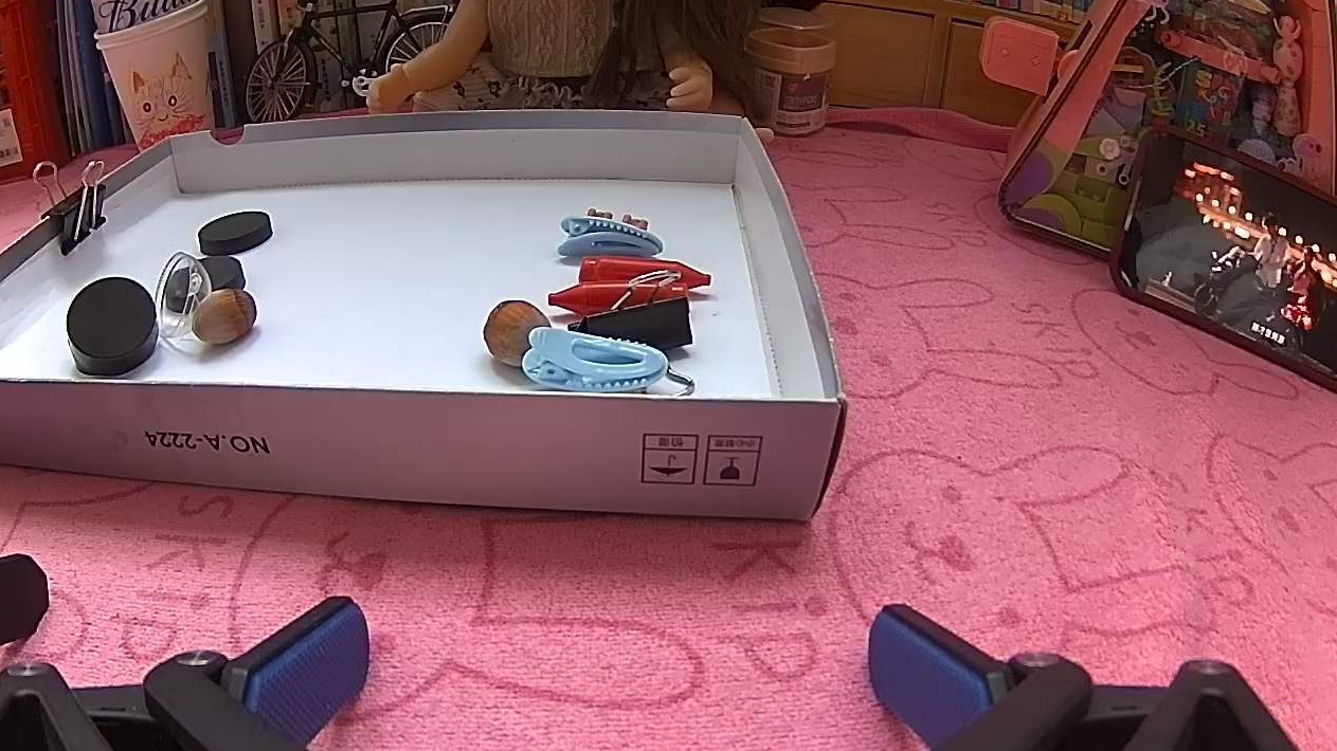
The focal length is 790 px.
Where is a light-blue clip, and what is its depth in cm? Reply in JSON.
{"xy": [595, 234], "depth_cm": 28.9}
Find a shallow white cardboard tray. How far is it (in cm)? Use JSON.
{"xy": [372, 339], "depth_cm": 24.8}
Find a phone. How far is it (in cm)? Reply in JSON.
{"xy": [1225, 243], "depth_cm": 26.4}
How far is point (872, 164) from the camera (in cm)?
40.9
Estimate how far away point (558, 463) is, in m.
0.177
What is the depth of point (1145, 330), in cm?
27.4
